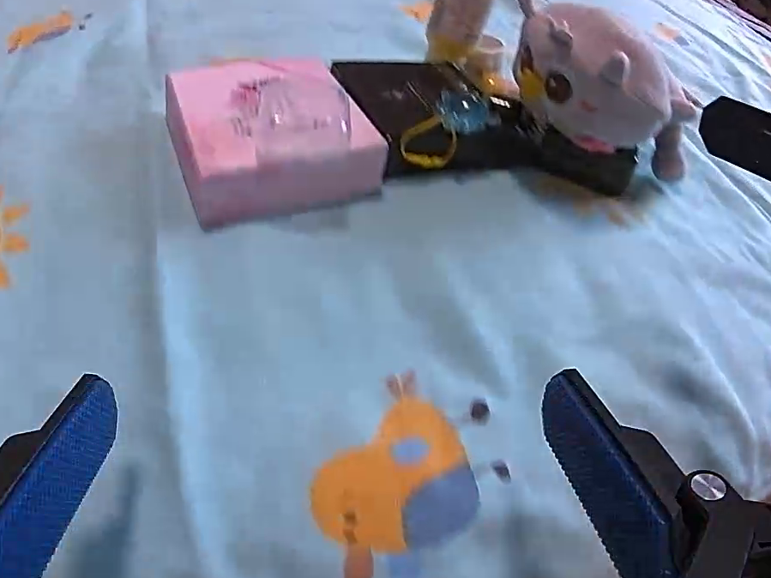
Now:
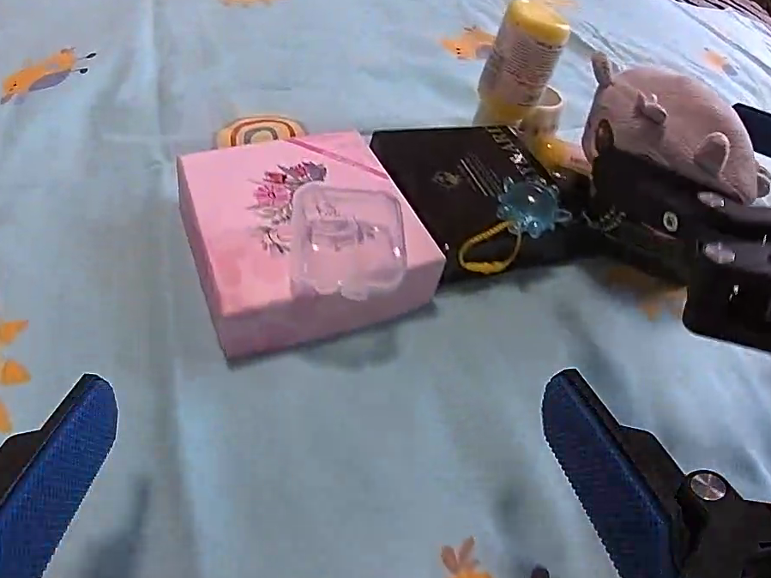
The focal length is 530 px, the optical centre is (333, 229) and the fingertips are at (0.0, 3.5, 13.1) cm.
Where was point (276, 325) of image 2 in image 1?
[244, 193]
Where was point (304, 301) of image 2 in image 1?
[267, 169]
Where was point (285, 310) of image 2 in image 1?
[251, 177]
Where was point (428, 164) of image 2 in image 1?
[379, 85]
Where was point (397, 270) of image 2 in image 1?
[345, 145]
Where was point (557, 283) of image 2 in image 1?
[492, 183]
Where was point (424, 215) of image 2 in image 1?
[372, 117]
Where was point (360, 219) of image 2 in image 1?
[316, 113]
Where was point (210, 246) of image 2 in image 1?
[191, 131]
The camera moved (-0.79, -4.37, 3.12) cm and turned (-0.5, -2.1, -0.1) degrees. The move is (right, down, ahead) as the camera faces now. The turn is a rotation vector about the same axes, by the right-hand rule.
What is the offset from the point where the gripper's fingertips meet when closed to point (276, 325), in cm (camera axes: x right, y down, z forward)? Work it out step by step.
In image 1: (244, 193)
Lens distortion: small
Without the rotation = (244, 193) rotated by (0.5, 2.1, 0.1) degrees = (264, 188)
Disparity in y = 188 - 325 = -137 px
Pixels from centre = 188 - 229 = -41 px
Depth = (focal length * move down - pixels from centre * move ahead) / disparity = (530 * (-4.37) - (-41) * 3.12) / (-137) = (-2316.1 - (-127.92)) / (-137) = -2188.18 / (-137) = 16.0 cm
Right of the camera = (x - centre x) * depth / focal length = (276 - 333) * 16.0 / 530 = -1.7 cm
Down from the camera = (y - centre y) * depth / focal length = (325 - 229) * 16.0 / 530 = 2.9 cm
From the fingertips = (right, down, depth) - fingertips = (-1.7, 2.9, 16.0) - (0.0, 3.5, 13.1) = (-1.7, -0.6, 2.9) cm
If I closed now, would that point be between the fingertips? no
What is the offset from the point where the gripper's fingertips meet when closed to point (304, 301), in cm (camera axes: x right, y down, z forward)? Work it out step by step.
In image 1: (267, 169)
Lens distortion: small
Without the rotation = (267, 169) rotated by (0.5, 2.1, 0.1) degrees = (287, 164)
Disparity in y = 164 - 301 = -137 px
Pixels from centre = 164 - 229 = -65 px
Depth = (focal length * move down - pixels from centre * move ahead) / disparity = (530 * (-4.37) - (-65) * 3.12) / (-137) = (-2316.1 - (-202.8)) / (-137) = -2113.3 / (-137) = 15.4 cm
Right of the camera = (x - centre x) * depth / focal length = (304 - 333) * 15.4 / 530 = -0.8 cm
Down from the camera = (y - centre y) * depth / focal length = (301 - 229) * 15.4 / 530 = 2.1 cm
From the fingertips = (right, down, depth) - fingertips = (-0.8, 2.1, 15.4) - (0.0, 3.5, 13.1) = (-0.8, -1.4, 2.3) cm
If I closed now, would that point be between the fingertips? no
